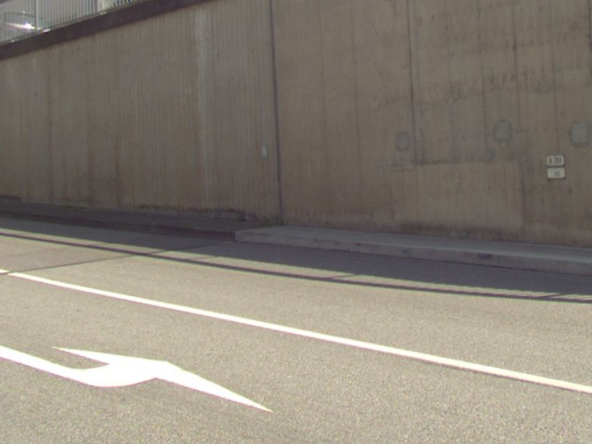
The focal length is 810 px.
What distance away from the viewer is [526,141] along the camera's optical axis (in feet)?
33.4

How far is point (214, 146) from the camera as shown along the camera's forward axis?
1408cm

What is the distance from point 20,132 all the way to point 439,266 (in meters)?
12.3

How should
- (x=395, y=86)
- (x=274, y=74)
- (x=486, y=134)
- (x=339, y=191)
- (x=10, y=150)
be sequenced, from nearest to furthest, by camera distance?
(x=486, y=134) < (x=395, y=86) < (x=339, y=191) < (x=274, y=74) < (x=10, y=150)

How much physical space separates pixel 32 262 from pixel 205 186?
4113mm

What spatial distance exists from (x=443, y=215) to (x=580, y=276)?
2.70 meters

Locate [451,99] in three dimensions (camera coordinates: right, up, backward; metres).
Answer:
(2.13, 1.62, -10.85)

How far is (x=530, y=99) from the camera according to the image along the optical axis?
10.1 meters

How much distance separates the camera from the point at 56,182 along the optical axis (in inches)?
696

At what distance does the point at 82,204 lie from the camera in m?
17.0

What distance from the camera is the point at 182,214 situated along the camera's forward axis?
14771mm

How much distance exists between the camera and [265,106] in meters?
13.2

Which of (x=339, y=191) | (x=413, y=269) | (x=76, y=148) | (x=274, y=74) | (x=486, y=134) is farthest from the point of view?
(x=76, y=148)

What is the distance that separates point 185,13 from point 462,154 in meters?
6.24

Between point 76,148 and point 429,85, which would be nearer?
point 429,85

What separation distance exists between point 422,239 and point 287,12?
14.0 feet

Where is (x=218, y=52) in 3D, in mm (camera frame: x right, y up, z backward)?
(-1344, 2862, -13894)

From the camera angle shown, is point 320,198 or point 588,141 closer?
point 588,141

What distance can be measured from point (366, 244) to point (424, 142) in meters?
1.66

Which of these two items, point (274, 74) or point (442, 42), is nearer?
point (442, 42)

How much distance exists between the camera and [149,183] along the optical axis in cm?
1545

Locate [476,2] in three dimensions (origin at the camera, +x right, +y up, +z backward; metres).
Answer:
(2.42, 2.84, -10.50)

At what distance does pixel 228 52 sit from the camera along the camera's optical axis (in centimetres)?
1376
